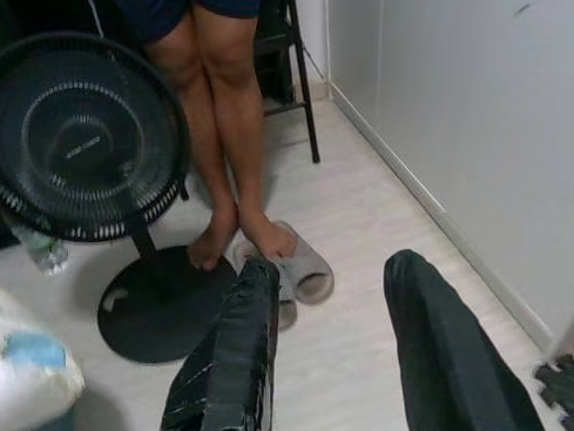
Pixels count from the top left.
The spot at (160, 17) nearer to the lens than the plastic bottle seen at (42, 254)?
Yes

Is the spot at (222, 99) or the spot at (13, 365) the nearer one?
The spot at (13, 365)

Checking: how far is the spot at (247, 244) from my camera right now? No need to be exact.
48 inches

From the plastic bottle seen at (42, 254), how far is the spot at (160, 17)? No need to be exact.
26 inches

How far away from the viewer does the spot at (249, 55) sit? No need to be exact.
39 inches

